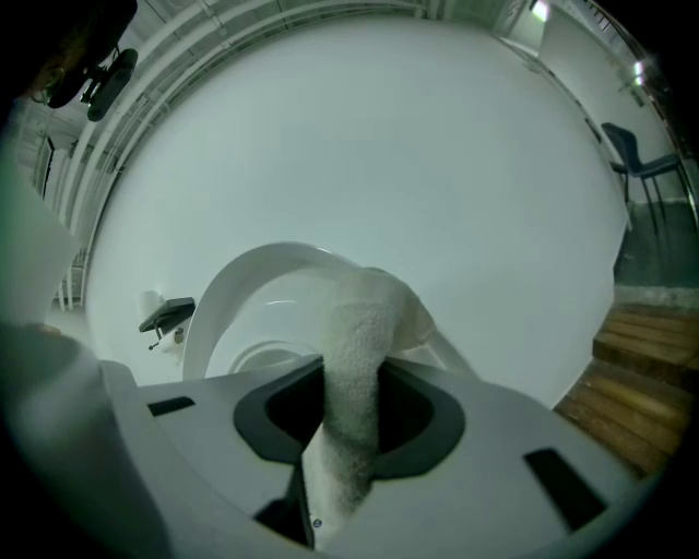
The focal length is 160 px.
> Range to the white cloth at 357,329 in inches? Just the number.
3.5
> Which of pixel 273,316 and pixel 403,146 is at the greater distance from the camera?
pixel 403,146
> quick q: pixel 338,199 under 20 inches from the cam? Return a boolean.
True
